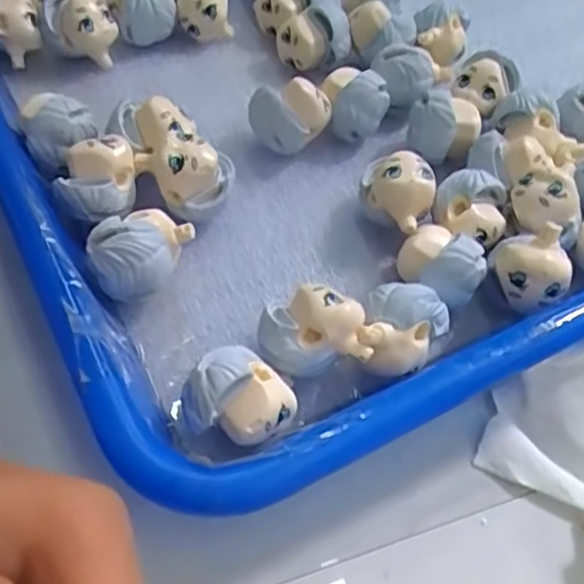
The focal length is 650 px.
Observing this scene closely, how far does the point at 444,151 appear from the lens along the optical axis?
226 millimetres

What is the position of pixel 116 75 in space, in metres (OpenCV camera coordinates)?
(-0.067, -0.082, 0.250)

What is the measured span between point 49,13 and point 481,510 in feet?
0.739

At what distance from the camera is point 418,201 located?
7.94 inches

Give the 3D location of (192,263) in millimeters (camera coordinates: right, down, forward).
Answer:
(-31, -9, 201)

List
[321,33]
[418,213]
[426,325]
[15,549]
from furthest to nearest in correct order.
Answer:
[321,33], [418,213], [426,325], [15,549]

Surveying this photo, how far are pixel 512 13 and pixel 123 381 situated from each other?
242mm

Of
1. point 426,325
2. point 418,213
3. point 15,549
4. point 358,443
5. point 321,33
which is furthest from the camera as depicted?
point 321,33

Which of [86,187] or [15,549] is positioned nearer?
[15,549]

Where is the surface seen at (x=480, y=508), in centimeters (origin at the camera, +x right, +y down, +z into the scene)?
(5.1, 5.9, 17.5)

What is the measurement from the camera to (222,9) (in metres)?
0.260

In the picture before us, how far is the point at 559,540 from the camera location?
0.562 ft

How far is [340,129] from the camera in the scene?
231mm

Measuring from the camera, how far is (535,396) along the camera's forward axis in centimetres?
18.6

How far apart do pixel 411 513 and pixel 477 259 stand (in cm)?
7.3

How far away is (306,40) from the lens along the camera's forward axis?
25.2cm

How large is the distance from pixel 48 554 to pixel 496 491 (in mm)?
128

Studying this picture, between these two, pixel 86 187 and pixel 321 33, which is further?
pixel 321 33

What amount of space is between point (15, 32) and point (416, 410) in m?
0.201

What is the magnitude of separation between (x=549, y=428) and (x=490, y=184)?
76 mm

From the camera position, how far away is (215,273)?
7.93 inches

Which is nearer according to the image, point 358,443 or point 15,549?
point 15,549

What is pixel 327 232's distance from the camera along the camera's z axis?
0.711 feet
